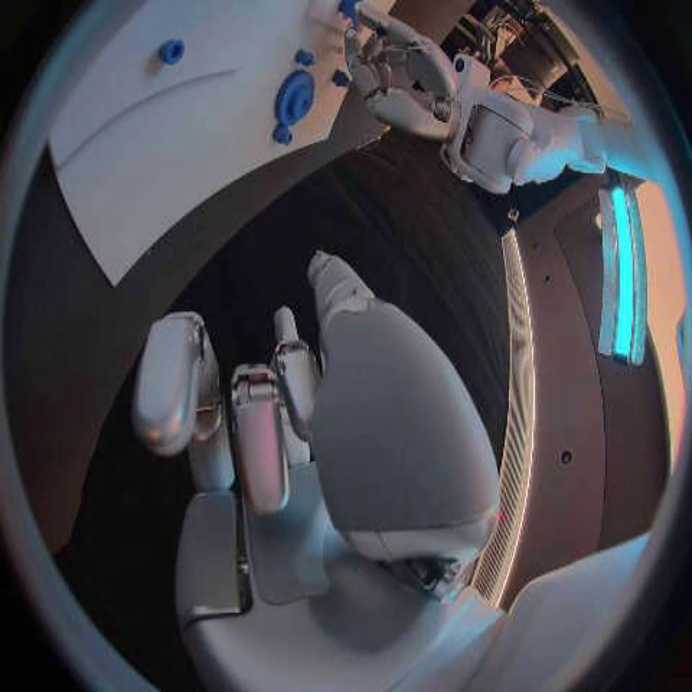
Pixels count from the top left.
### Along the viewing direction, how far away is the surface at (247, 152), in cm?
17.0cm

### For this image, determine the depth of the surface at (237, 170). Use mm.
178mm

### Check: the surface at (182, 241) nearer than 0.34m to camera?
Yes

